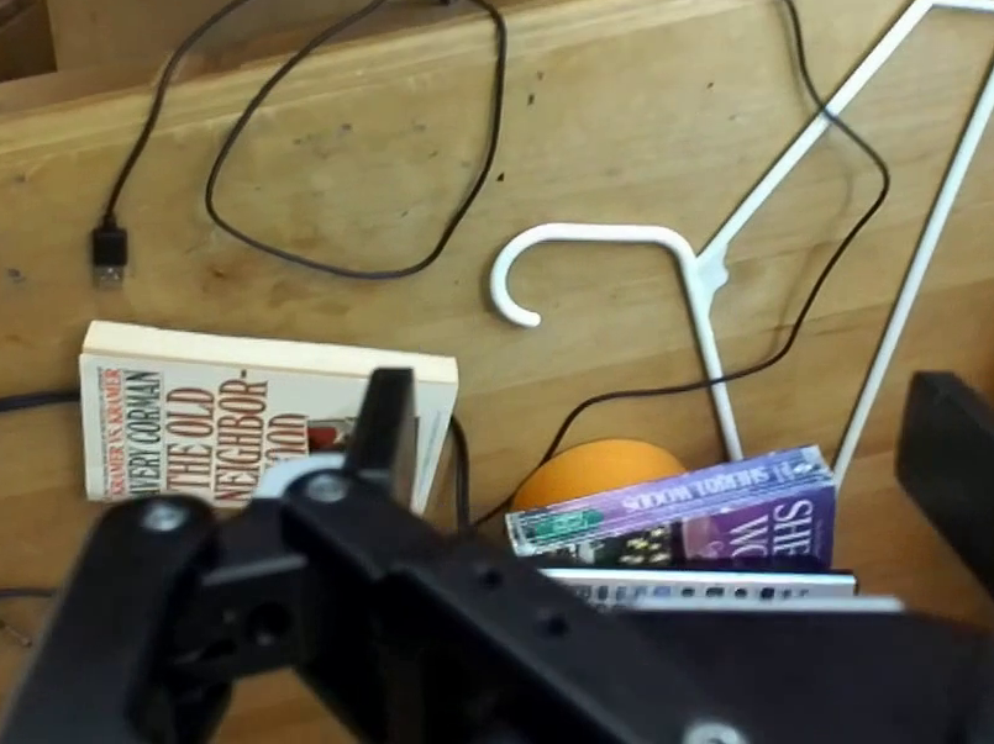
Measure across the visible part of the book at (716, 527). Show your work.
Physical size ≈ 14.3 cm
Opposite edges: (565, 561), (834, 502)
Size in pixels = √((834 − 565)² + (561 − 502)²) = 275 px
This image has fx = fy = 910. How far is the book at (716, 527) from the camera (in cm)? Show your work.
Depth = focal length × physical size / size in pixels = 910 × 14.3 / 275 = 47.3 cm
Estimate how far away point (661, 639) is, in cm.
8.4
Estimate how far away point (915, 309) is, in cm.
51.1
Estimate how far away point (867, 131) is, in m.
0.45
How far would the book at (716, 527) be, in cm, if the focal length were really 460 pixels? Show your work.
Depth = focal length × physical size / size in pixels = 460 × 14.3 / 275 = 23.9 cm
